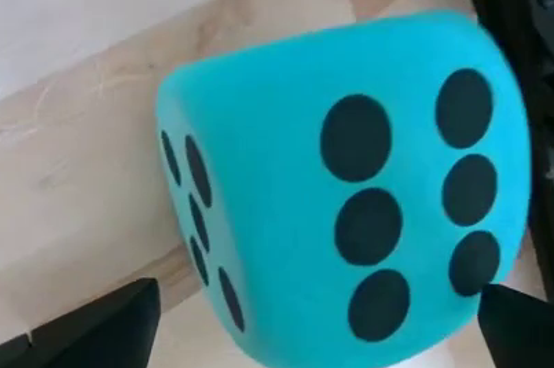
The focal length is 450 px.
### left/right + up/down from the gripper's centerline to the teal dice at (344, 133)
(Unit: cm) Return JSON. Use signs: + is right and down.
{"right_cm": 0.2, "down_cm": -4.1}

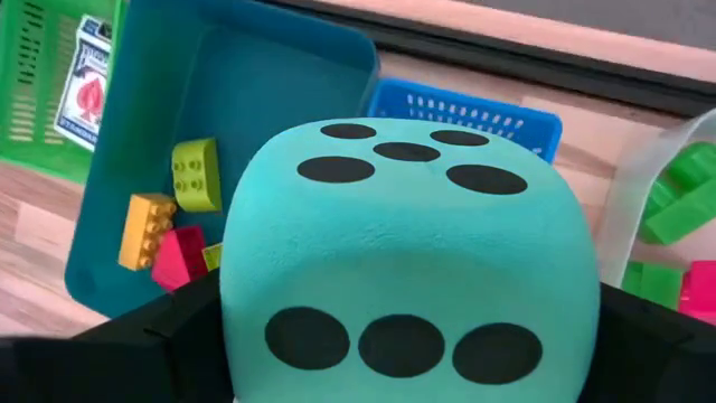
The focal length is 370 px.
### left/right + up/down from the gripper's centerline to the blue basket at (406, 100)
(Unit: cm) Return JSON. Positive means right and down.
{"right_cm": 2.1, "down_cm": -3.5}

